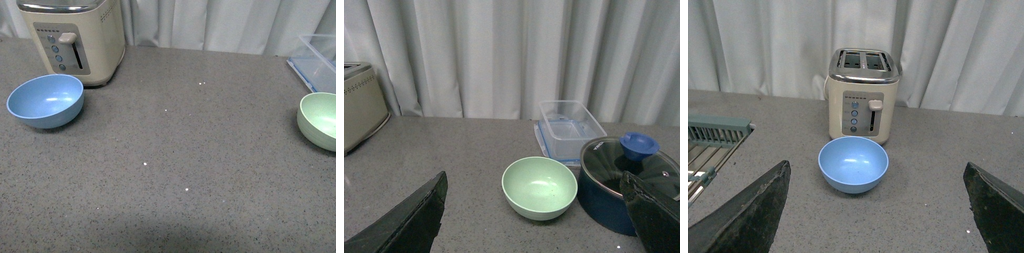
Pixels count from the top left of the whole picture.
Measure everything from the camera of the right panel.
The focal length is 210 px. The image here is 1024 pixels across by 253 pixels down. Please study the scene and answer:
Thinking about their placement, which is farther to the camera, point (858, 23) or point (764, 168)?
point (858, 23)

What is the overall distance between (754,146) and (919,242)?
1.358 feet

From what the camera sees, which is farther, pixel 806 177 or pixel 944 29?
pixel 944 29

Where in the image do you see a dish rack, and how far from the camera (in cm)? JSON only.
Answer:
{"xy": [712, 141], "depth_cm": 61.3}

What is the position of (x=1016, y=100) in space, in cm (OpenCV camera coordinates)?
(53.6, -9.9, 69.2)

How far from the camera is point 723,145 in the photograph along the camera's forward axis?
23.83 inches

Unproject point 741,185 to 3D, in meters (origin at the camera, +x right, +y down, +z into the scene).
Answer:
(-0.224, 0.108, 0.407)

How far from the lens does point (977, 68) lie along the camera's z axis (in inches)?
24.77

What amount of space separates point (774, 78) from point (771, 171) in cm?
69.1

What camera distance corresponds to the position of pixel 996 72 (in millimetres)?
630

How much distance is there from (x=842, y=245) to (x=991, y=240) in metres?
0.28

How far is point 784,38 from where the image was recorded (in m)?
0.64

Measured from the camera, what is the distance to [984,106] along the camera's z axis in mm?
699

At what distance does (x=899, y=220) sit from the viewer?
0.36 meters

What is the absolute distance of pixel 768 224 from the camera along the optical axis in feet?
0.26

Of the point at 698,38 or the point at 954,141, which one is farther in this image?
the point at 698,38

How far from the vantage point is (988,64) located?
24.37 inches

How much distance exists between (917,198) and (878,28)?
45.9 cm
